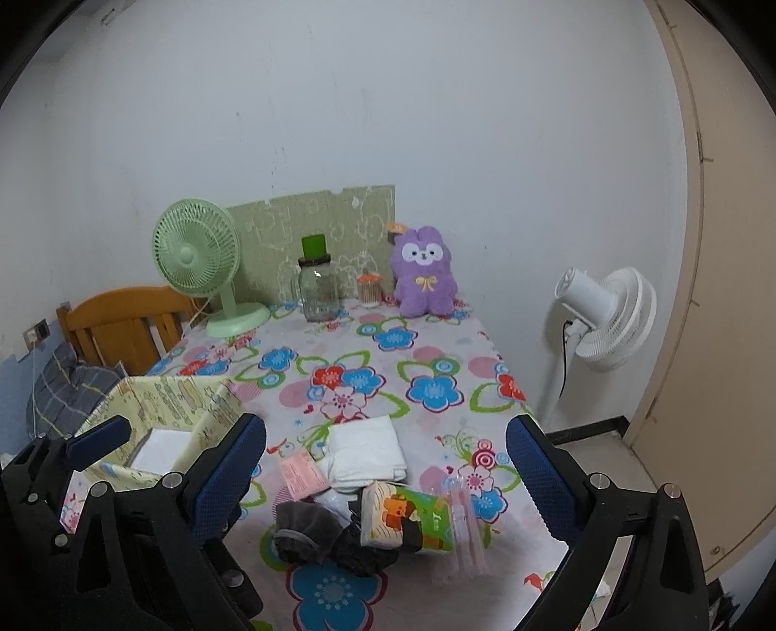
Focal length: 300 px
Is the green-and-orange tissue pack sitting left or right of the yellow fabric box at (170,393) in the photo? Right
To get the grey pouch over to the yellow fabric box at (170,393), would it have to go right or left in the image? Left
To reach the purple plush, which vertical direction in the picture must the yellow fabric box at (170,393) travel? Up
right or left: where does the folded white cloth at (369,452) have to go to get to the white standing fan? Right
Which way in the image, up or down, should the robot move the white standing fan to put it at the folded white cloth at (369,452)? Down
